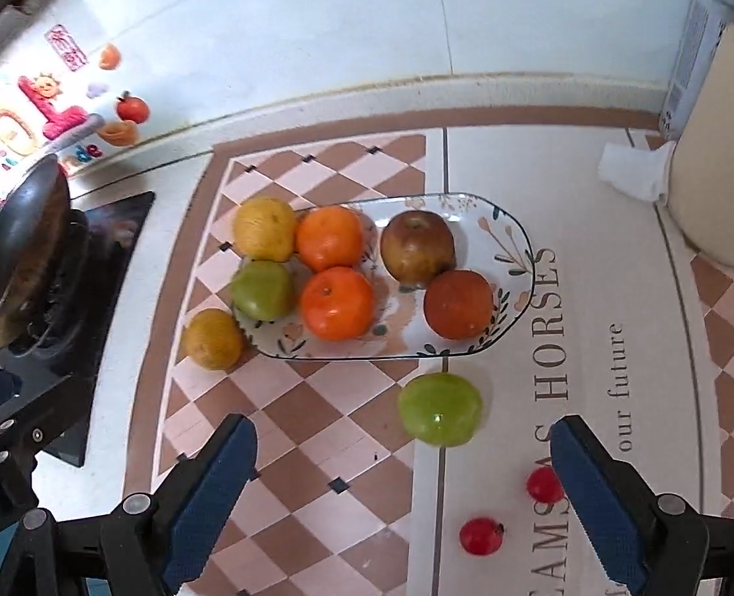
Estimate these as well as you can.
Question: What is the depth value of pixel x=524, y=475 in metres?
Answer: 0.278 metres

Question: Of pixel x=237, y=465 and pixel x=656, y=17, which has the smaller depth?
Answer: pixel x=237, y=465

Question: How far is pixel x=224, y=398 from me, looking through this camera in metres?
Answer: 0.374 metres

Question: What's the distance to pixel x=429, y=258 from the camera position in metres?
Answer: 0.318 metres

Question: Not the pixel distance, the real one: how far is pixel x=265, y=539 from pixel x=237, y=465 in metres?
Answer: 0.272 metres

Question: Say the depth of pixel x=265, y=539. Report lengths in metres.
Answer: 0.305 metres

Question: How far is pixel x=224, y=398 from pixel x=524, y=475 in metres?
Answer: 0.281 metres

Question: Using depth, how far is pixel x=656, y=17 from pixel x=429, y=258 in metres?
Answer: 0.385 metres

